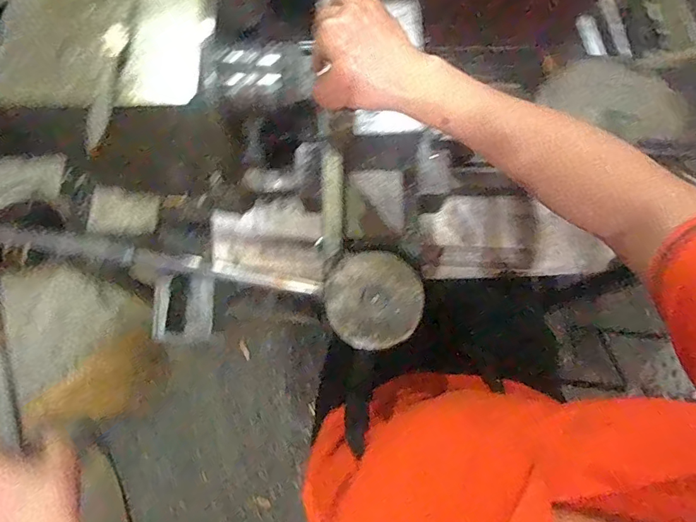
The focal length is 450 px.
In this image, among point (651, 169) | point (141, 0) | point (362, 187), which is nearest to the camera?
point (651, 169)

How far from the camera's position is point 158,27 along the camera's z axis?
0.408m

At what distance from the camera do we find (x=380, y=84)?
14.40 inches

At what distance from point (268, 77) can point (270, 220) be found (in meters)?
0.231

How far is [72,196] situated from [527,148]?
56.2 centimetres

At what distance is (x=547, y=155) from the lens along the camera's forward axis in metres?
0.357

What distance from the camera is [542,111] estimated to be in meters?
0.356

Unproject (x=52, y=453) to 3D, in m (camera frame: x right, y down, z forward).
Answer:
(-0.257, 0.167, 0.391)

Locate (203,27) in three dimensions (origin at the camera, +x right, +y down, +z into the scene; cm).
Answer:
(-13.2, -21.3, 41.1)

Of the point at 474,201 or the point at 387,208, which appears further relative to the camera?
the point at 474,201

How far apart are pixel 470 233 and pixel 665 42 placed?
512mm

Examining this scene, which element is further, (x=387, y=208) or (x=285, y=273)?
(x=285, y=273)

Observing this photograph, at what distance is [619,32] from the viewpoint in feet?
2.412

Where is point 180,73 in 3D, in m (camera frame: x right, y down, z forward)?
(-0.148, -0.166, 0.398)

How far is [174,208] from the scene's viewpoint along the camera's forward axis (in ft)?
2.203

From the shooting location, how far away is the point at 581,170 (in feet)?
1.162

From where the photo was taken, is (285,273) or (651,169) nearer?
(651,169)

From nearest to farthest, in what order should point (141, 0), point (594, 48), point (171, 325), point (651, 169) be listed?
point (651, 169), point (141, 0), point (171, 325), point (594, 48)

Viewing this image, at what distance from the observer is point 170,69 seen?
0.398 metres

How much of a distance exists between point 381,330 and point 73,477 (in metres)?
0.299

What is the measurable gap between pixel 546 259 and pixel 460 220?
0.142m

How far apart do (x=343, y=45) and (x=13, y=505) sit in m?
0.454

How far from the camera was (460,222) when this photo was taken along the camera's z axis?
0.644m
